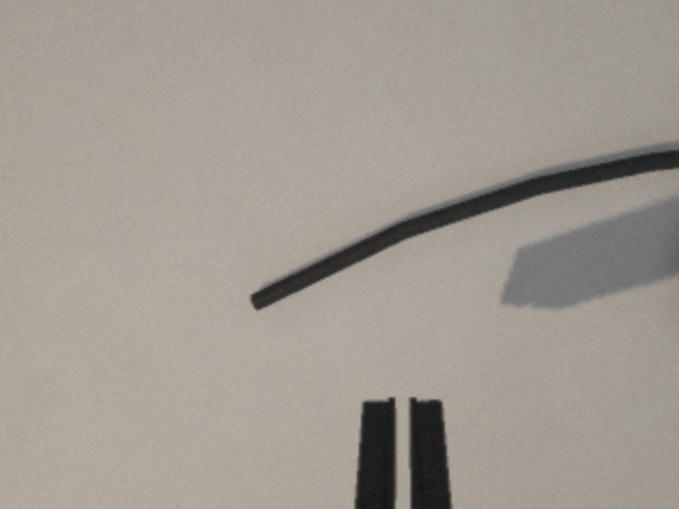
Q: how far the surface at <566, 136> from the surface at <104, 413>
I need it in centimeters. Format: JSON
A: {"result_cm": 13.3}
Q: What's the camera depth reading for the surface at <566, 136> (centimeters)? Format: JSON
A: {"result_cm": 15.2}
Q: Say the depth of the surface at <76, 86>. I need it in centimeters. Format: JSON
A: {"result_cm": 17.6}
